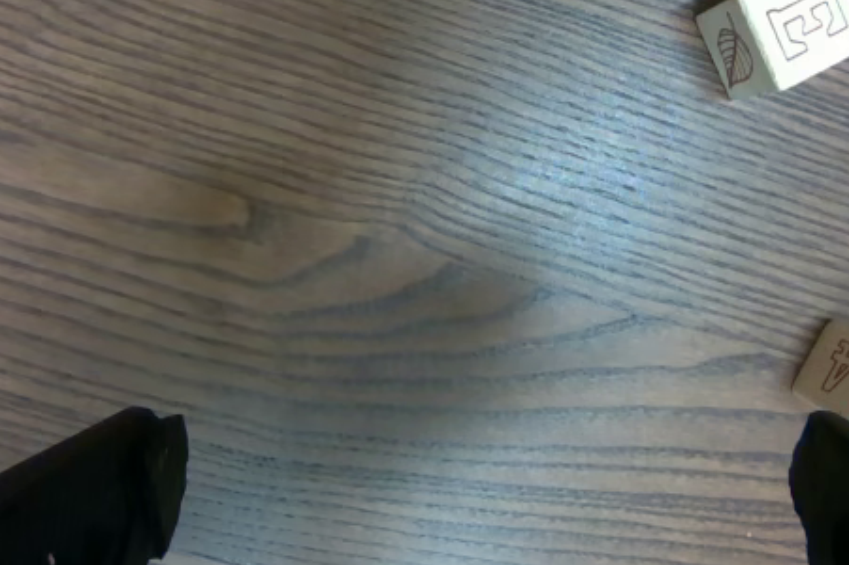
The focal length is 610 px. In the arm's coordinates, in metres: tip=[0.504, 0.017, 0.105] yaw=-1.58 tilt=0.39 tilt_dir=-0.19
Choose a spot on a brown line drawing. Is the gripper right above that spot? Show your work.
Brown line drawing: at (846, 360)
Spot straight below the gripper: (437, 307)
Error right in the picture ≈ 0.132 m
Error up in the picture ≈ -0.014 m
Picture right, in the arm's axes = (cos(yaw), sin(yaw)) = (cos(-1.58), sin(-1.58)) = (-0.009, -1.000)
Picture up, in the arm's axes = (-sin(yaw), cos(yaw)) = (1.000, -0.009)
Move = error right × picture right + error up × picture up = 0.132 × (-0.009, -1.000) + (-0.014) × (1.000, -0.009) = (-0.015, -0.132) m
New position = tip + move = (0.504, 0.017) + (-0.015, -0.132) = (0.489, -0.115) m
Length of the move = √((-0.015)² + (-0.132)²) = 0.133 m
Lined up (within 0.02 m)? 0.133 ≥ 0.02, so no
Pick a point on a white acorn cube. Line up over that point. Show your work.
White acorn cube: at (784, 31)
Spot straight below the gripper: (437, 307)
Error right in the picture ≈ 0.096 m
Error up in the picture ≈ 0.086 m
Picture right, in the arm's axes = (cos(yaw), sin(yaw)) = (cos(-1.58), sin(-1.58)) = (-0.009, -1.000)
Picture up, in the arm's axes = (-sin(yaw), cos(yaw)) = (1.000, -0.009)
Move = error right × picture right + error up × picture up = 0.096 × (-0.009, -1.000) + 0.086 × (1.000, -0.009) = (0.085, -0.097) m
New position = tip + move = (0.504, 0.017) + (0.085, -0.097) = (0.589, -0.080) m
Length of the move = √(0.085² + (-0.097)²) = 0.129 m
Lined up to begin with (within 0.02 m)? 0.129 ≥ 0.02, so no
